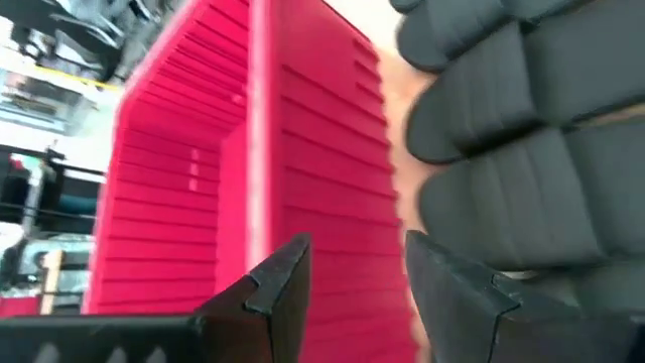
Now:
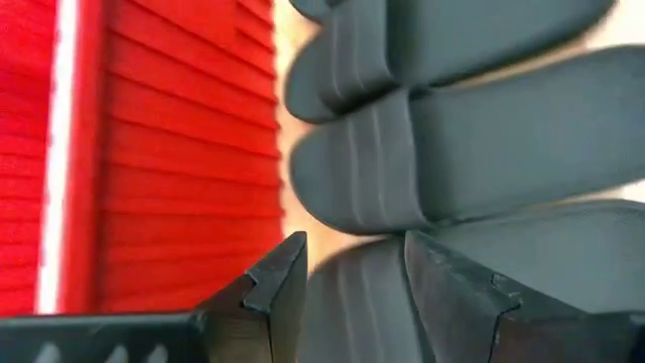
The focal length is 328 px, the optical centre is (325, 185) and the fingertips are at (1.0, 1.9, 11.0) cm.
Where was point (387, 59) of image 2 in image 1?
[532, 100]
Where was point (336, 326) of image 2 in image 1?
out of view
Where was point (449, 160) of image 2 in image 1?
[610, 193]
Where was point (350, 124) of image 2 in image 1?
[489, 162]
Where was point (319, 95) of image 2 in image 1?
[447, 137]
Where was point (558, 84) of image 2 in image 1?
out of view
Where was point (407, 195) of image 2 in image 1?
[577, 228]
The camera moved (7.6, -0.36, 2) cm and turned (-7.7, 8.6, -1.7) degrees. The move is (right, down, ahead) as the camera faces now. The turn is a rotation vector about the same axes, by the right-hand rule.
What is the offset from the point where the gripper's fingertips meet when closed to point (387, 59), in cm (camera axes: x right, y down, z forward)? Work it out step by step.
Same point in image 1: (532, 100)
Lens distortion: small
Corrected for the turn = (532, 100) rotated by (7.7, -8.6, 1.7) degrees = (478, 65)
Shift in x = 478 - 387 = 91 px
Pixels from centre = 478 - 325 = 153 px
Depth = (focal length * move right - pixels from centre * move ahead) / shift = (328 * 7.6 - 153 * 2) / 91 = (2492.8 - 306) / 91 = 2186.8 / 91 = 24.0 cm
Right of the camera = (x - centre x) * depth / focal length = (387 - 325) * 24.0 / 328 = 4.5 cm
Down from the camera = (y - centre y) * depth / focal length = (59 - 185) * 24.0 / 328 = -9.2 cm
Offset = (right, down, depth) - fingertips = (4.5, -9.2, 24.0) - (1.0, 1.9, 11.0) = (3.5, -11.1, 13.0) cm
Between the fingers? no
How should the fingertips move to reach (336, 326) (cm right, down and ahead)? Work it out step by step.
Same point in image 1: out of view, so can't triangulate
Depth by eye ≈ 25.7 cm
Right of the camera = (x - centre x) * depth / focal length = (336 - 325) * 25.7 / 328 = 0.9 cm
Down from the camera = (y - centre y) * depth / focal length = (326 - 185) * 25.7 / 328 = 11.0 cm
Offset = (right, down, depth) - fingertips = (0.9, 11.0, 25.7) - (1.0, 1.9, 11.0) = (-0.1, 9.1, 14.7) cm
Between the fingers? no
